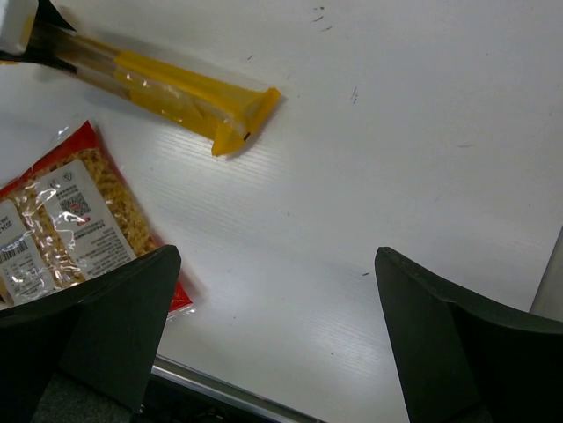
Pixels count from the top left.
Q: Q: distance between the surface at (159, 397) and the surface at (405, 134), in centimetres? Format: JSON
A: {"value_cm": 38.6}
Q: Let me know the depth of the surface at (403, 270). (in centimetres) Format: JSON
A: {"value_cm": 11.4}
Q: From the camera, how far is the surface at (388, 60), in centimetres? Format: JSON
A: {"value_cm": 34.6}
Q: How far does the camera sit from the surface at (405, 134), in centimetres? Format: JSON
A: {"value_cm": 34.7}
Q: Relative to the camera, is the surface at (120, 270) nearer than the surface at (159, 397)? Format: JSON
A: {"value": true}
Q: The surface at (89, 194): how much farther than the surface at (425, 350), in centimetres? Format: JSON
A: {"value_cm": 25.4}
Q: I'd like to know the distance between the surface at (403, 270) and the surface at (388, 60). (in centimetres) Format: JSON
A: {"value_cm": 29.5}
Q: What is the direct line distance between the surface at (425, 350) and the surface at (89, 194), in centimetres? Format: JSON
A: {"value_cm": 35.5}
